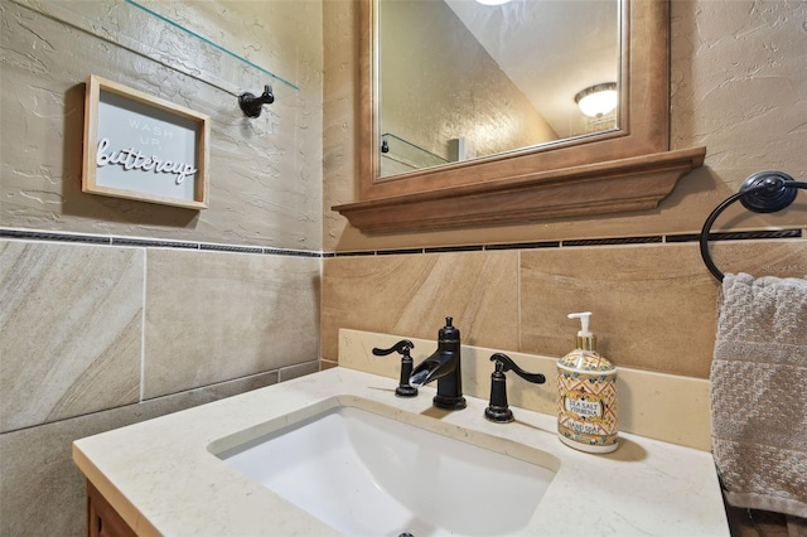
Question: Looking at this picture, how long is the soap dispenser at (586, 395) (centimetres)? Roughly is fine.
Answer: 19

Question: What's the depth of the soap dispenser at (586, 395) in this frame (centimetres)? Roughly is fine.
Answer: 63

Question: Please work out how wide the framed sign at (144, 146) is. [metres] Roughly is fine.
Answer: 0.26

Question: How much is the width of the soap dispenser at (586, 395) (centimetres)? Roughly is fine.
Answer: 8

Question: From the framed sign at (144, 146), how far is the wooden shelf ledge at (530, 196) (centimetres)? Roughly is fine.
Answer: 68

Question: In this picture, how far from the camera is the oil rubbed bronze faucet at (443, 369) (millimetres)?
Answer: 742

